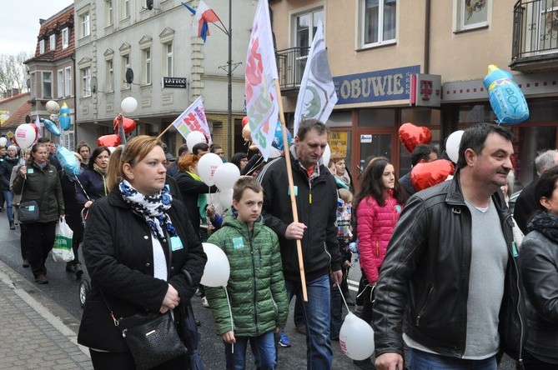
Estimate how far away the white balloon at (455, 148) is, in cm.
604.7
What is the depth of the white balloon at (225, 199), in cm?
598.8
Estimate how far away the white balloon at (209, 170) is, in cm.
641.0
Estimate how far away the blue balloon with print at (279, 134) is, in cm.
764.1
